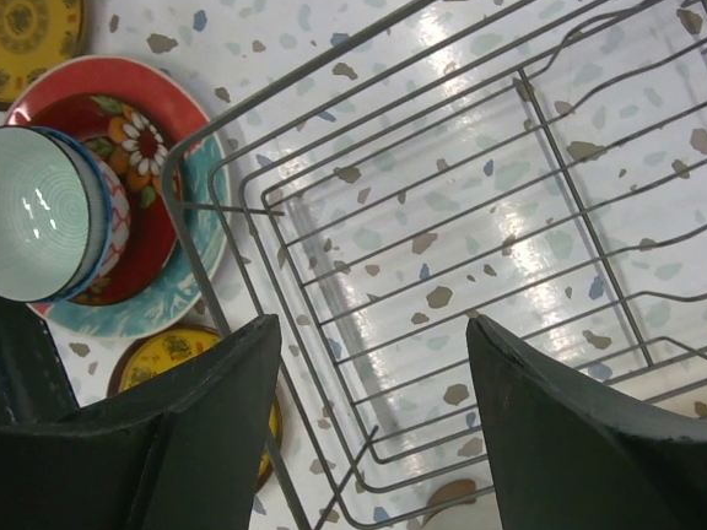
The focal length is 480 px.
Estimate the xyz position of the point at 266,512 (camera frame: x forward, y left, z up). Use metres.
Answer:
(0.387, 0.069, -0.198)

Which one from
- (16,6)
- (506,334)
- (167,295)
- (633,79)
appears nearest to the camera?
(506,334)

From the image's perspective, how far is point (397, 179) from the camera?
345 millimetres

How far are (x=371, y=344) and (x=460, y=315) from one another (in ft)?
0.23

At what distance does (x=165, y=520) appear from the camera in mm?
72

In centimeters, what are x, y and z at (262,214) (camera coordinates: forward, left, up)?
(37.3, 6.9, 3.9)

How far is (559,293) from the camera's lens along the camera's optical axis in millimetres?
323

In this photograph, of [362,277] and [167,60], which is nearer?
[362,277]

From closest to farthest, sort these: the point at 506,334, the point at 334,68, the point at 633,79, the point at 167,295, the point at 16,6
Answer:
1. the point at 506,334
2. the point at 633,79
3. the point at 334,68
4. the point at 167,295
5. the point at 16,6

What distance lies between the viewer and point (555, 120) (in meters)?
0.31

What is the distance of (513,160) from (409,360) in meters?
0.16

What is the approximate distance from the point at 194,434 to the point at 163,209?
0.32 meters

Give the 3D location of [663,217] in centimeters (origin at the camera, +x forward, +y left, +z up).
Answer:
(30.4, -20.3, 3.1)

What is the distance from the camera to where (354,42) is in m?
0.23

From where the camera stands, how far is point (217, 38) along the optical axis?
1.219 ft

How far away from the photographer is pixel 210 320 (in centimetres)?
39.0

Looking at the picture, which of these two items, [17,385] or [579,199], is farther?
[17,385]

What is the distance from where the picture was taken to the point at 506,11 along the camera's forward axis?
1.034 ft

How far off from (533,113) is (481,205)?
0.07 meters

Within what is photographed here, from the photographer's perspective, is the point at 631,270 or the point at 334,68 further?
the point at 334,68

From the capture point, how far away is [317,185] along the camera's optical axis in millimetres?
360

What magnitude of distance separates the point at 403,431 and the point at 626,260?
0.644 ft

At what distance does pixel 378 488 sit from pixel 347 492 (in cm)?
2.5
